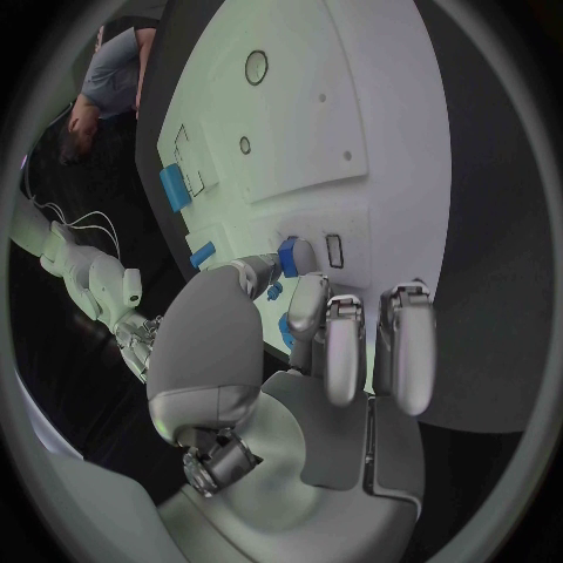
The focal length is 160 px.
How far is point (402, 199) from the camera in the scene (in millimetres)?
77

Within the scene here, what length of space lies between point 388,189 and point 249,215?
13.2 cm

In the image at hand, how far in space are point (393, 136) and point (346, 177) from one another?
0.121 ft

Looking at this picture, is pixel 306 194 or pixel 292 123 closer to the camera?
pixel 292 123

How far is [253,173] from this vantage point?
12.4cm

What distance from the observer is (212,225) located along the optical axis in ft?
0.678

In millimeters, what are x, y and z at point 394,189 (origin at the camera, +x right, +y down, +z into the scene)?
(67, -45, 77)

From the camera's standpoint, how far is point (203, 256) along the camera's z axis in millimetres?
211

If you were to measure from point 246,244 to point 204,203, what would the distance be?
0.287 ft

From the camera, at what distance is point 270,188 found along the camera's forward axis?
12.3 centimetres

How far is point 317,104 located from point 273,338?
0.928 ft

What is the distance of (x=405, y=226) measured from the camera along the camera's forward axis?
0.084 m

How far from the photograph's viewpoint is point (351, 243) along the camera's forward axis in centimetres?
10.8

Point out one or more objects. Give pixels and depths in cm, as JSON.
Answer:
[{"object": "small blue peg", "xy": [289, 255], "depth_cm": 12.3}]

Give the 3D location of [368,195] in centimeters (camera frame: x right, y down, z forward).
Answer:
(5.4, -4.5, 8.9)

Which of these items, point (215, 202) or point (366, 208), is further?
point (215, 202)

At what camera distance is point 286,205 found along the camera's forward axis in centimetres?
13.0

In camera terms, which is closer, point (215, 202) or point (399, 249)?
point (399, 249)
